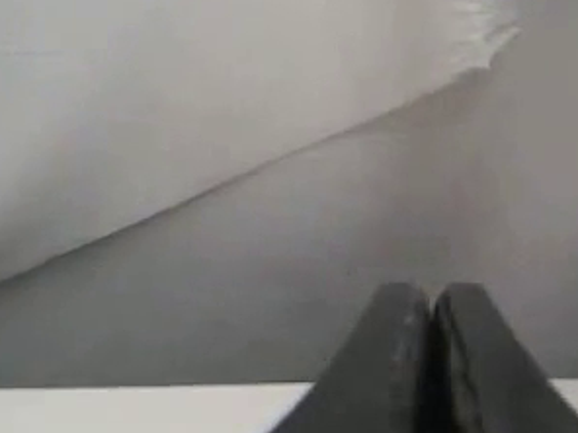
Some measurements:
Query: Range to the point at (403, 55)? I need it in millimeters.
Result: approx. 888 mm
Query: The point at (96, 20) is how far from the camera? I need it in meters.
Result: approx. 0.885 m
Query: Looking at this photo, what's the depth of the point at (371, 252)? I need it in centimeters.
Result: approx. 95.9 cm
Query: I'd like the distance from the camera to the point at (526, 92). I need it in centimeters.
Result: approx. 89.1 cm
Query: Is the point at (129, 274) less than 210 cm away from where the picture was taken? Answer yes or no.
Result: yes
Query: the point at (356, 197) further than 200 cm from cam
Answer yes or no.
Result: no
